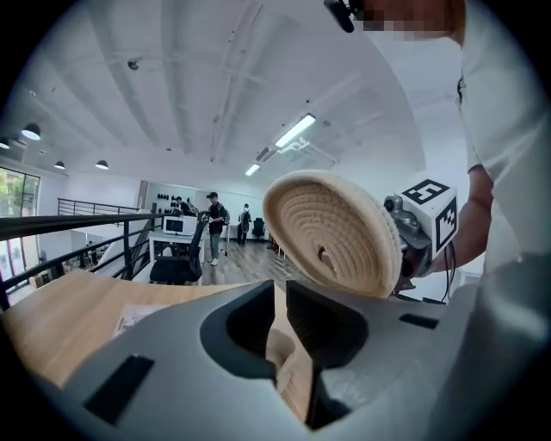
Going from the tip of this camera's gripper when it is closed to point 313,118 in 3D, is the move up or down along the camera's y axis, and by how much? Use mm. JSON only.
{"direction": "up", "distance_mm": 1722}

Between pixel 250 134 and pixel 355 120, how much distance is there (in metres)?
2.69

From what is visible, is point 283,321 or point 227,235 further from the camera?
point 227,235

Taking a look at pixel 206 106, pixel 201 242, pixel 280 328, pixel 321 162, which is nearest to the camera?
pixel 280 328

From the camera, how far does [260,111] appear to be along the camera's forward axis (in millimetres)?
2411

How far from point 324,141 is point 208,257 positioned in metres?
4.20

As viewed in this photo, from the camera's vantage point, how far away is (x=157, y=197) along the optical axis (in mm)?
4750

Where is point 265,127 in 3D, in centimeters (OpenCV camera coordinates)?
(-31.7, -233.8, 292.7)

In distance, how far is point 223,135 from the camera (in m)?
3.22

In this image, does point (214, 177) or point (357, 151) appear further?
point (214, 177)

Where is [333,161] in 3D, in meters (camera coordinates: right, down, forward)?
(1.443, -1.475, 3.073)

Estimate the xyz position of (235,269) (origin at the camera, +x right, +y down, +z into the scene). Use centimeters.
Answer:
(-95.9, 115.3, 274.8)

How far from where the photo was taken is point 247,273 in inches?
103.25

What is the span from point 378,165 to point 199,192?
20.818 ft

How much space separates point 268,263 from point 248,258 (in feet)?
1.99

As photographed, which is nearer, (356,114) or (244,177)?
(356,114)

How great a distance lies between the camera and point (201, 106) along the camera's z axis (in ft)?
7.52

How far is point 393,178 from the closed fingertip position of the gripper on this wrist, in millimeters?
2980

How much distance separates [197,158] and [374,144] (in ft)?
20.31

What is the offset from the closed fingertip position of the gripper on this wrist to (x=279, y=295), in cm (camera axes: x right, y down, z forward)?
(-0.1, 35.2, 50.9)

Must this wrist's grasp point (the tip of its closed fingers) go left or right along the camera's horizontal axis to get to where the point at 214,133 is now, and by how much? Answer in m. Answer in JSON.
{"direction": "left", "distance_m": 1.797}

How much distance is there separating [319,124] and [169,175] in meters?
5.95

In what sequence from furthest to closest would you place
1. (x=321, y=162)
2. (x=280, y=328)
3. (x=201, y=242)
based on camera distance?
(x=321, y=162)
(x=201, y=242)
(x=280, y=328)

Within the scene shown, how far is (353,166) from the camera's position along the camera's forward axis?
2.72m

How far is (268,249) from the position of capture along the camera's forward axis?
16.217 ft

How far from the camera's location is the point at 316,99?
6.054 ft

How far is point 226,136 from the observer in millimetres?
3441
